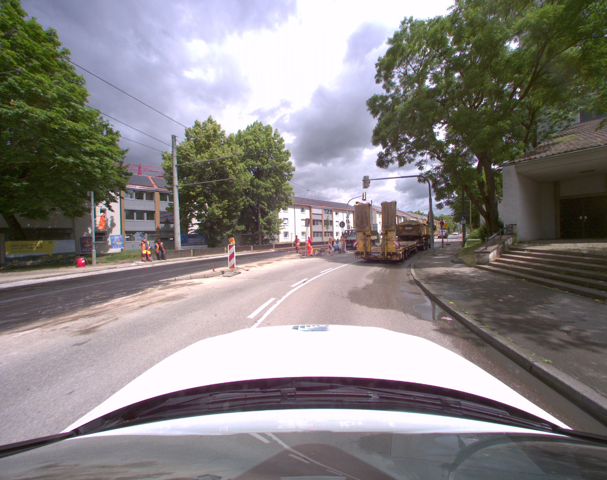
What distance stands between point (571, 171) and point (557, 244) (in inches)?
205

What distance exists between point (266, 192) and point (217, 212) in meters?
8.33

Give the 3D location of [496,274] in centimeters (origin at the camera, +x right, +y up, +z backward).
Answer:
(641, -118, -770)

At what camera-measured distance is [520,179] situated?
1204cm

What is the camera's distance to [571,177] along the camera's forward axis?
13.5 m

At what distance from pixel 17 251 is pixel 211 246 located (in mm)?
13616

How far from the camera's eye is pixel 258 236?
3133 cm

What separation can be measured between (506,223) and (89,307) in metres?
17.0

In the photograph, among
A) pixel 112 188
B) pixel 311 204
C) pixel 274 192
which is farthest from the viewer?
pixel 311 204

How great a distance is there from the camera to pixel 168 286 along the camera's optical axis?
748 cm

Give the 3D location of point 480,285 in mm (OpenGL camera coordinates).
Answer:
(4722, -1254, -6213)

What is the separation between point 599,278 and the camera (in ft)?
17.5

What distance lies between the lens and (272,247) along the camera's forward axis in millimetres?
29335

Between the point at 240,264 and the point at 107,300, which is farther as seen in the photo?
the point at 240,264

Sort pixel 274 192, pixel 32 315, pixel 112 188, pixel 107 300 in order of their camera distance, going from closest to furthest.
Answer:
pixel 32 315 → pixel 107 300 → pixel 112 188 → pixel 274 192

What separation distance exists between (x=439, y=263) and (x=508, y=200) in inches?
200

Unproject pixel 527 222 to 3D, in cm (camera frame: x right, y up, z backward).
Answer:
(1232, 90, -1273)

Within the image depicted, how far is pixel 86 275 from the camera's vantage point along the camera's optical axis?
33.6 feet

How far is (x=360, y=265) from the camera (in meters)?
12.2

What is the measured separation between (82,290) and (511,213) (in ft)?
59.8

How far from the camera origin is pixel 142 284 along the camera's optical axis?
7.60 metres

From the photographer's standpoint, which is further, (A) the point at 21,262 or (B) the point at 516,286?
(A) the point at 21,262

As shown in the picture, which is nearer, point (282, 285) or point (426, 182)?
point (282, 285)
